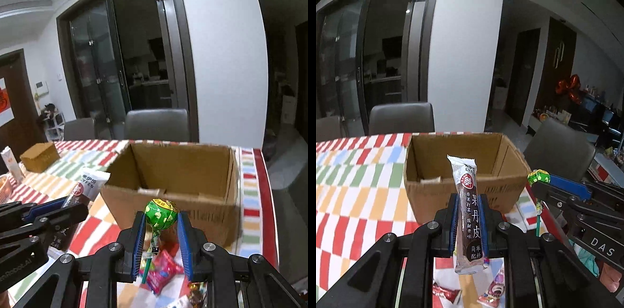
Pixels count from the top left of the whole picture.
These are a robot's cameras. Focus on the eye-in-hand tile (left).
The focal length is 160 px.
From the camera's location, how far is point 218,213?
0.655ft

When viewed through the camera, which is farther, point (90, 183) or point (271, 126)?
point (271, 126)

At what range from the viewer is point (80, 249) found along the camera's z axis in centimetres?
30.9

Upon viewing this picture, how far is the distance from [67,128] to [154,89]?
2.74 m

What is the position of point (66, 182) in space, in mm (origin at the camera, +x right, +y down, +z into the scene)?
(-344, 104, 567)

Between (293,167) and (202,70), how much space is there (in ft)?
5.01

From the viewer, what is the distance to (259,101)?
1.06 meters

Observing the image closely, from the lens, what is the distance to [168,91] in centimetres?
332.6

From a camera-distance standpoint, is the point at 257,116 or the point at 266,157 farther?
the point at 266,157

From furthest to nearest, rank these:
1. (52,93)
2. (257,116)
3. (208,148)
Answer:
(52,93), (257,116), (208,148)

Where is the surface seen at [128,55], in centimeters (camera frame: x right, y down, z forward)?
(-62.3, -236.1, 338.1)

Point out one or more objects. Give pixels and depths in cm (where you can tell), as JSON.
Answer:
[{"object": "smaller brown box", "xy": [39, 157], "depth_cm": 67.3}, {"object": "white carton", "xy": [11, 163]}, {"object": "open cardboard box", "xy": [172, 185], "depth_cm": 40.5}, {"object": "table", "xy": [257, 201], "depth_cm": 34.4}, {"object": "pink packet", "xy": [163, 271], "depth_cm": 22.3}]

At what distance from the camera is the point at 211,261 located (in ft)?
0.20

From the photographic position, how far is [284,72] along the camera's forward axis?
2270 millimetres

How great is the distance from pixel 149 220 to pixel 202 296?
206 millimetres

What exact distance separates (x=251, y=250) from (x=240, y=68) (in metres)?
1.23

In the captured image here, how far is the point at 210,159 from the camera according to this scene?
0.33m

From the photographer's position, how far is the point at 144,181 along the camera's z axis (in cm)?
43.5
